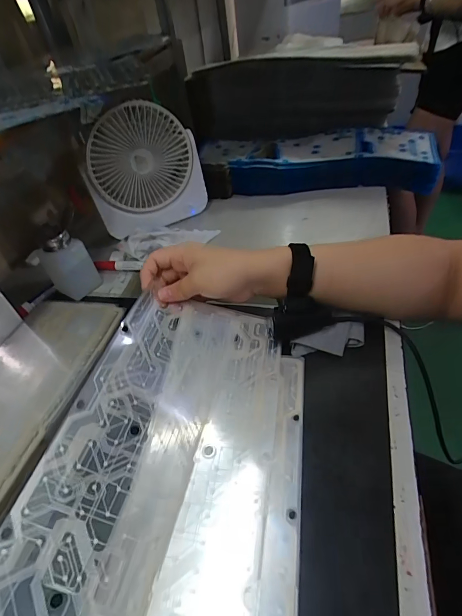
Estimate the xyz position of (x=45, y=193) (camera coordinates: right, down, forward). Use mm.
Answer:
(-381, -236, 713)

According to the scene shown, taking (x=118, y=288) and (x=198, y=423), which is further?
(x=118, y=288)

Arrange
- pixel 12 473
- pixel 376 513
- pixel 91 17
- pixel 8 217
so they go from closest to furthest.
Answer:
pixel 376 513
pixel 12 473
pixel 8 217
pixel 91 17

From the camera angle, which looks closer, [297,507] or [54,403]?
[297,507]

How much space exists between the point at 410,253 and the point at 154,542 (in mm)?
381

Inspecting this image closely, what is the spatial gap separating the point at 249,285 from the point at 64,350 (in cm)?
23.6

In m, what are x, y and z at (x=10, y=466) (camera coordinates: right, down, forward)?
(-0.200, 0.143, 0.312)

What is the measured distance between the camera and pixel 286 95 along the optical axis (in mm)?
671

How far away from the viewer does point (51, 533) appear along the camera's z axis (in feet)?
0.857

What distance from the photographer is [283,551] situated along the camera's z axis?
26.5cm

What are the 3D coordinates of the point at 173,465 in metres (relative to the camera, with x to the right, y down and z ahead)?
(-0.053, 0.145, 0.319)

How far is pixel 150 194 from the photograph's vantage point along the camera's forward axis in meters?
0.605

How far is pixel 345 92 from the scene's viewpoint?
68.9cm

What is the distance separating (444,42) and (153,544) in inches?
71.93

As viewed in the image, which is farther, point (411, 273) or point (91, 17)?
point (91, 17)

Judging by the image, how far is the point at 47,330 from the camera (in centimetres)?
45.1

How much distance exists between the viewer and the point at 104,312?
444 mm

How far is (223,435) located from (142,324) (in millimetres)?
143

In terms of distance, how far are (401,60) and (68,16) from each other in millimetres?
656

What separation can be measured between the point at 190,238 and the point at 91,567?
0.464m

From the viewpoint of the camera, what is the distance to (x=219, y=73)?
0.714 metres

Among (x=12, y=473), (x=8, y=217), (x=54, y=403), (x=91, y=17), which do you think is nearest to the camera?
(x=12, y=473)

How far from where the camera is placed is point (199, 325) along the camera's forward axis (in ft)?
1.311
